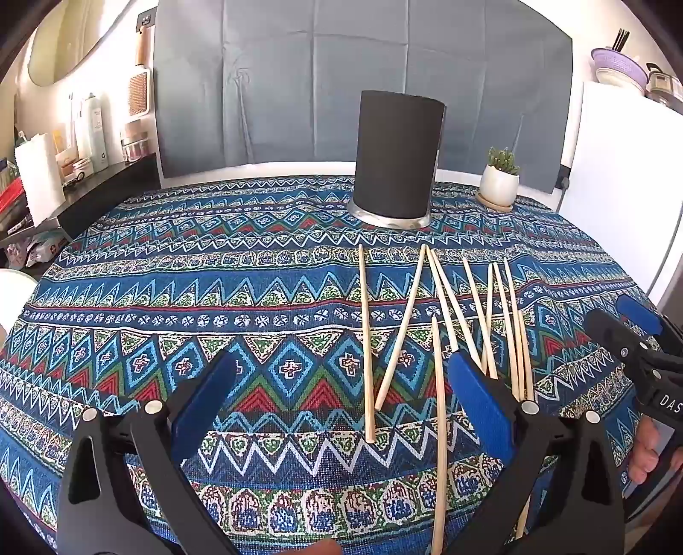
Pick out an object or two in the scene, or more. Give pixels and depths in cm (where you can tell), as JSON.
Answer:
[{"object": "small potted succulent", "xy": [500, 179], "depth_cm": 39.9}, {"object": "patterned tablecloth", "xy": [171, 299], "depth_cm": 19.3}, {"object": "tall black cylindrical holder", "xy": [397, 158], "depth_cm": 27.0}, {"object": "white appliance", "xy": [619, 171]}]

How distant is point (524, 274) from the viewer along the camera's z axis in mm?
242

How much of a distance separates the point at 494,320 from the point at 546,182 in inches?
30.60

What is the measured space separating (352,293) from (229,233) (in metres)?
0.169

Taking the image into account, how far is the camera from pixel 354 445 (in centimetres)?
11.7

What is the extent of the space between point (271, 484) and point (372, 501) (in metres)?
0.049

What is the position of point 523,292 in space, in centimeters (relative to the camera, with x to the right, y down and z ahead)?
(18.6, 1.4, 22.0)

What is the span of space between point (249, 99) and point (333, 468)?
62.1 centimetres

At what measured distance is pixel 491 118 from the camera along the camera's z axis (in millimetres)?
506

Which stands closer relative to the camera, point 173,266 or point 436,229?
point 173,266

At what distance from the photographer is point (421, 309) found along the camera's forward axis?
20.4 cm

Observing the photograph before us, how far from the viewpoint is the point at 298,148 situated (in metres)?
0.536

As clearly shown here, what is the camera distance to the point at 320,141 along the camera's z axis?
1.746 feet

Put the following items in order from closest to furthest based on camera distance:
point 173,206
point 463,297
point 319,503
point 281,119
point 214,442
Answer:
point 319,503 < point 214,442 < point 463,297 < point 173,206 < point 281,119

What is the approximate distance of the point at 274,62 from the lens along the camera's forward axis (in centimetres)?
40.1

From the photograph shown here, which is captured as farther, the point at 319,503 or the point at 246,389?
the point at 246,389

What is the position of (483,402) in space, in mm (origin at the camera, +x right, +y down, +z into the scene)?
(48, 42, 72)

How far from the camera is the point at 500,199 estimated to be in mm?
419
